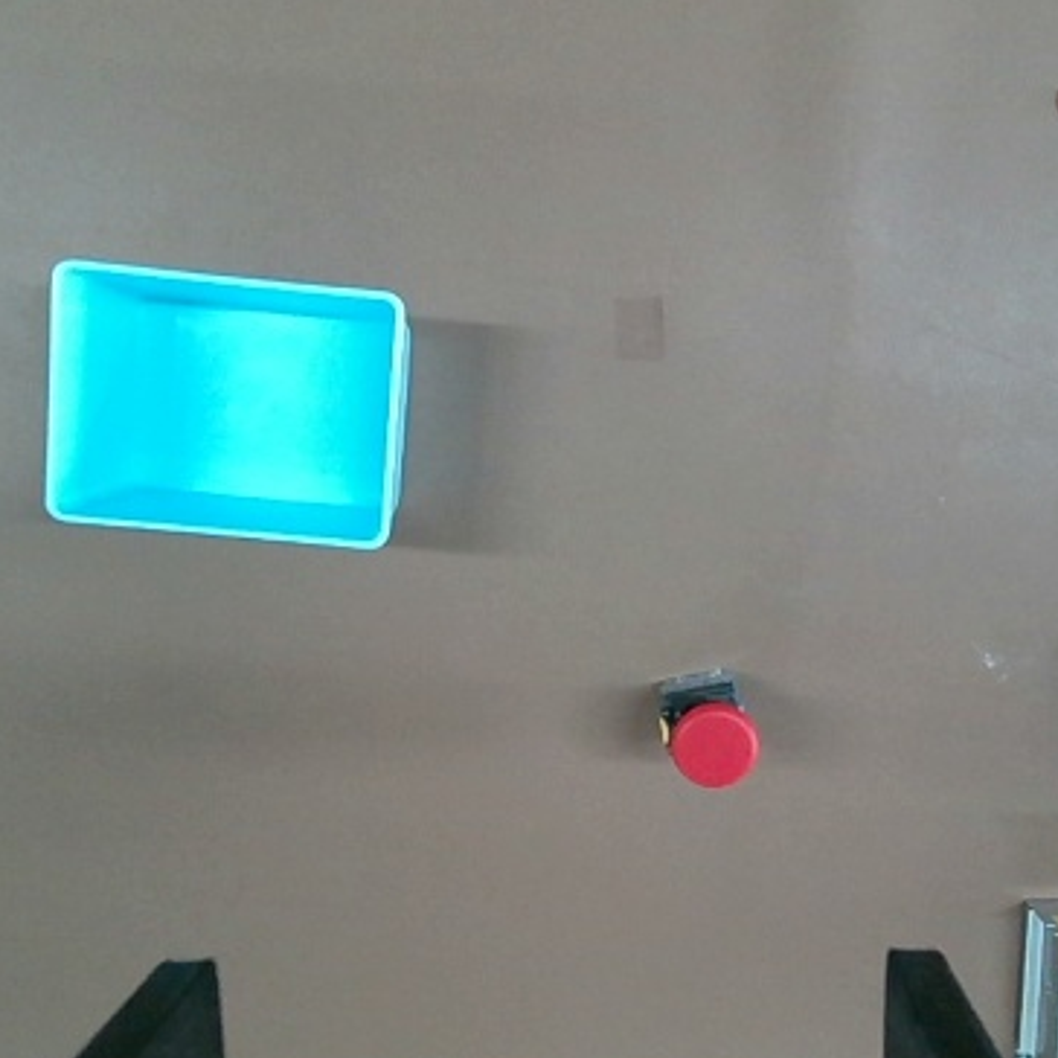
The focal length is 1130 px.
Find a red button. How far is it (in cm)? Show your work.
Position in the image: (716, 733)
Opposite edges: (669, 744), (757, 744)
Size in the image = 757 − 669 = 88 px
True size ≈ 3.9 cm
Depth = focal length × true size / size in the image = 1130 × 3.9 / 88 = 50.1 cm
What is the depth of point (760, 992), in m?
0.601
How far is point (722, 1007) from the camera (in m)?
0.601
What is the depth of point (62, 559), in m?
0.547
